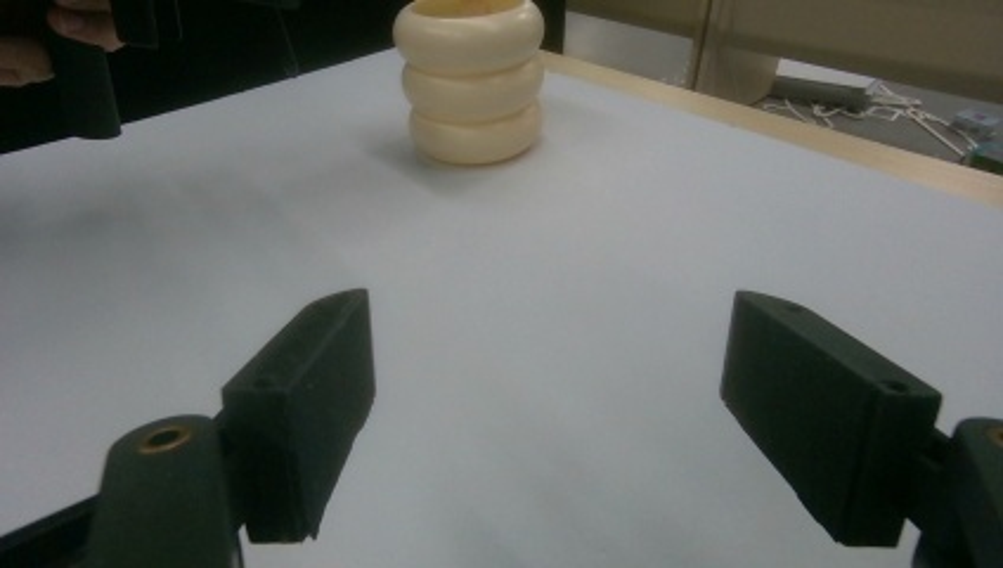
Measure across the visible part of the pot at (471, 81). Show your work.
Physical size ~ 9.6 cm
Edges: (403, 82), (540, 82)
Size in the image = 540 - 403 = 137 px
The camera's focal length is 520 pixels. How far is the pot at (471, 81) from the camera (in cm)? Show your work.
Distance from the camera = focal length * physical size / size in the image = 520 * 9.6 / 137 = 36.4 cm
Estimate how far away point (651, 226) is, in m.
0.312
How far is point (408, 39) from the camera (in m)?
0.338
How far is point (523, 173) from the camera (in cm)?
36.7
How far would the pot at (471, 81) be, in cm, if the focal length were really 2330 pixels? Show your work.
Distance from the camera = focal length * physical size / size in the image = 2330 * 9.6 / 137 = 163.3 cm
